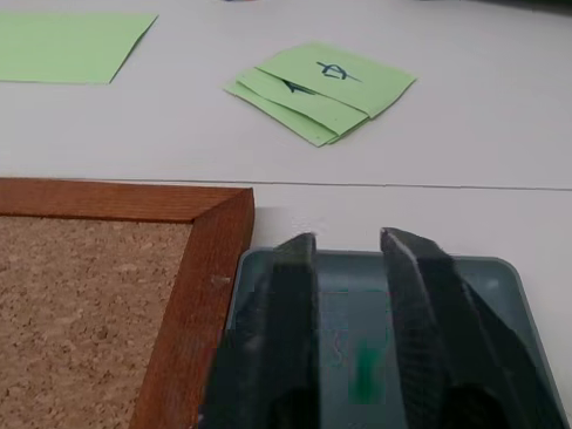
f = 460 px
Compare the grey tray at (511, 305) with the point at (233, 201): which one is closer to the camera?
the grey tray at (511, 305)
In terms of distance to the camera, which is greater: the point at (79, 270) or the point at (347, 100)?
the point at (347, 100)
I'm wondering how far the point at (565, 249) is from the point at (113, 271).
~0.160 metres
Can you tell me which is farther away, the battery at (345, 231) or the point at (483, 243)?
I can't spot any battery.
